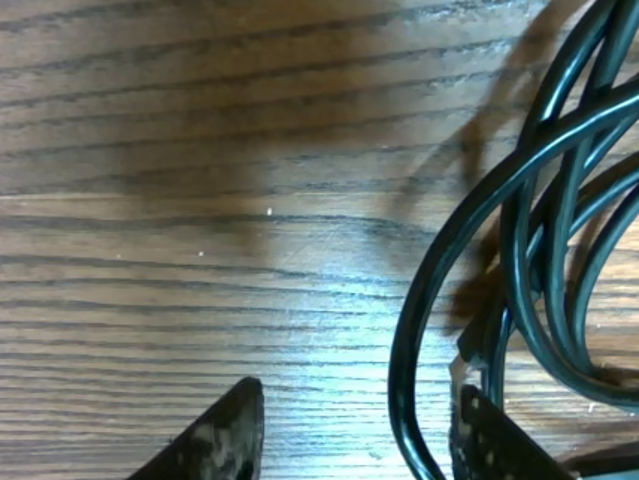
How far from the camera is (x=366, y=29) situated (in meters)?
0.09

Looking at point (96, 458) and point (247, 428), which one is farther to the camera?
point (96, 458)

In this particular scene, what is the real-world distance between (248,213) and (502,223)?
0.179 ft

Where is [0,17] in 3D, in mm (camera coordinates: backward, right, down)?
(-95, -59, -42)

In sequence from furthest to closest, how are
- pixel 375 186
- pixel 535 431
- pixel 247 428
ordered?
1. pixel 535 431
2. pixel 375 186
3. pixel 247 428

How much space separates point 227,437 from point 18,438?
10.5 centimetres

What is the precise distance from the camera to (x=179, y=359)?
5.07 inches

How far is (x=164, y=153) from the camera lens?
105 mm

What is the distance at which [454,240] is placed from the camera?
0.10 meters

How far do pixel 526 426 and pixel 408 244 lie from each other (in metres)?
0.07

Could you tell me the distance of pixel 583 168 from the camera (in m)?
0.09

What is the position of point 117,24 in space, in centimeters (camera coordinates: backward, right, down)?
(-9.4, -3.8, -4.1)

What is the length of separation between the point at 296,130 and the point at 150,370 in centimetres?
7.5

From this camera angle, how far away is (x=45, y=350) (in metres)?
0.13

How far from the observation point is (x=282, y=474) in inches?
5.76

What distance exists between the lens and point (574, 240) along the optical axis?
10.7cm

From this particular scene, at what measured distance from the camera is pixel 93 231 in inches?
4.48

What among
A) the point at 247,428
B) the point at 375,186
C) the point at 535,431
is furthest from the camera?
the point at 535,431

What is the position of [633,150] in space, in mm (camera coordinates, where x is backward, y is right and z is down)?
(-98, 68, -19)

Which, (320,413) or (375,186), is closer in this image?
(375,186)

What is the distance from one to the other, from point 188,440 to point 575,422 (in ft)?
0.37

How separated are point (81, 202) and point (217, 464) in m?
0.07

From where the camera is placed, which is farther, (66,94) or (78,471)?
(78,471)
